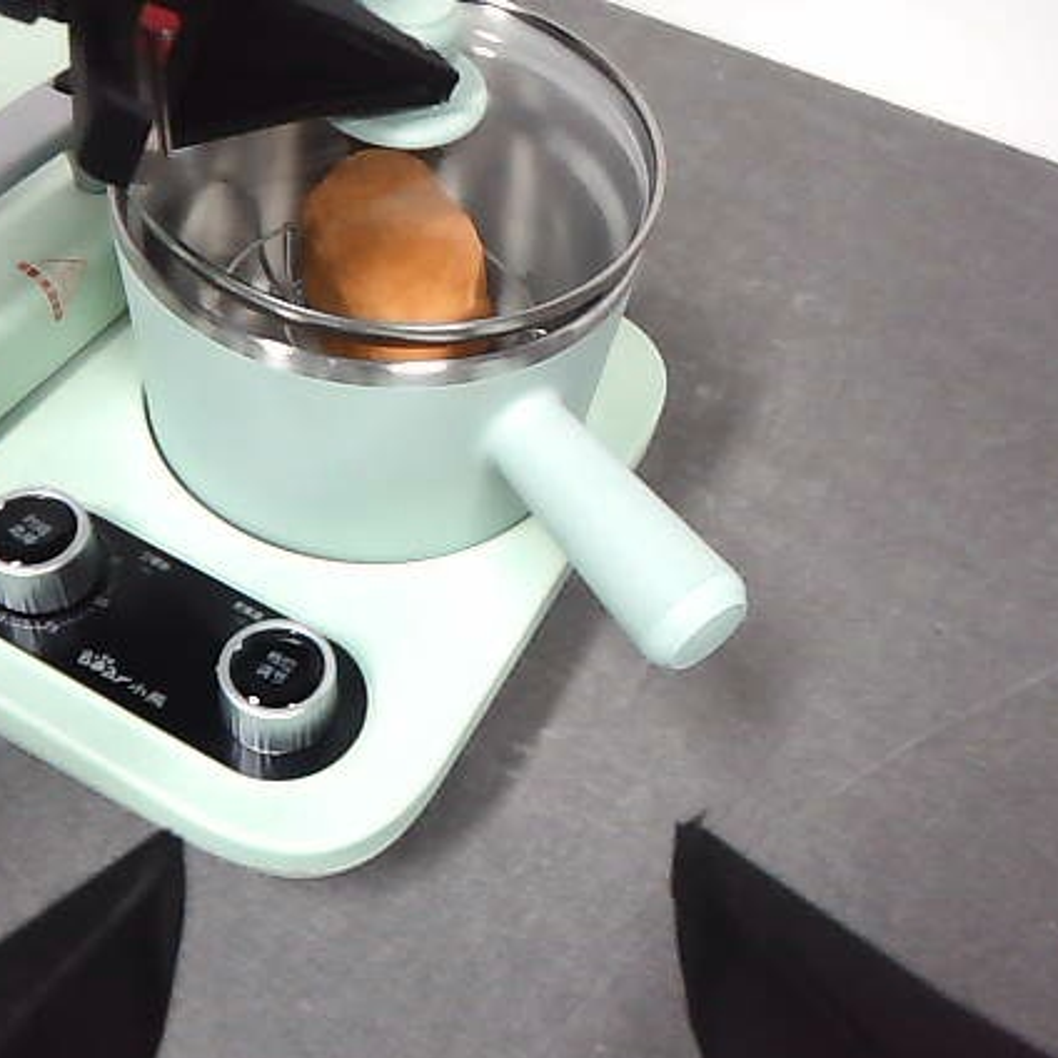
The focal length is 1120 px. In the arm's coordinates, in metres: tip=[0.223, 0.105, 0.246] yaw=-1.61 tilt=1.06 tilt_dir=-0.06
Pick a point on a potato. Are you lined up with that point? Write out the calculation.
Potato: pixel (390, 240)
Where the gripper would land if lowered straight down: below the image
Gap right in the image ≈ -0.010 m
Gap up in the image ≈ 0.229 m
Image right, in the arm's axes = (cos(yaw), sin(yaw)) = (cos(-1.61), sin(-1.61)) = (-0.039, -0.999)
Image up, in the arm's axes = (-sin(yaw), cos(yaw)) = (0.999, -0.039)
Move = gap right × image right + gap up × image up = -0.010 × (-0.039, -0.999) + 0.229 × (0.999, -0.039) = (0.229, 0.001) m
Goal = tip + move = (0.223, 0.105) + (0.229, 0.001) = (0.452, 0.106) m
Length of the move = √(0.229² + 0.001²) = 0.229 m
Lined up (within 0.02 m)? 0.229 ≥ 0.02, so no
